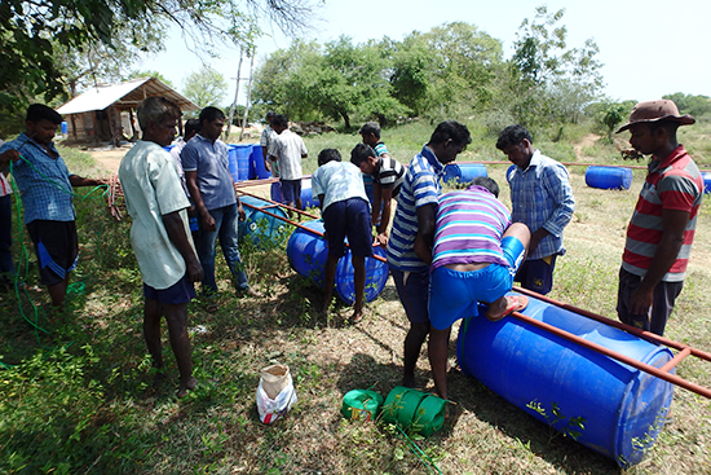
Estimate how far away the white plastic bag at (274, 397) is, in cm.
272.9
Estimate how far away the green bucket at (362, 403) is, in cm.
276.6
